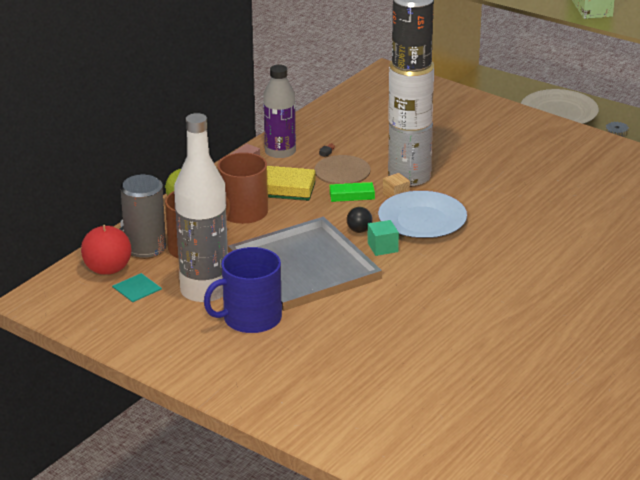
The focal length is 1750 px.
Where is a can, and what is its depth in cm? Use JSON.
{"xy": [410, 154], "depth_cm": 294.7}
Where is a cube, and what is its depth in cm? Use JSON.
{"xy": [383, 237], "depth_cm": 278.9}
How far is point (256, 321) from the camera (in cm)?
261.8
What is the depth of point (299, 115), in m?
3.201
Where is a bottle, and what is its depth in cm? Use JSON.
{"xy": [279, 114], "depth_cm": 302.4}
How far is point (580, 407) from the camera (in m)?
2.473
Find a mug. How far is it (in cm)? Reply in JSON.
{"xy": [249, 290], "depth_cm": 258.7}
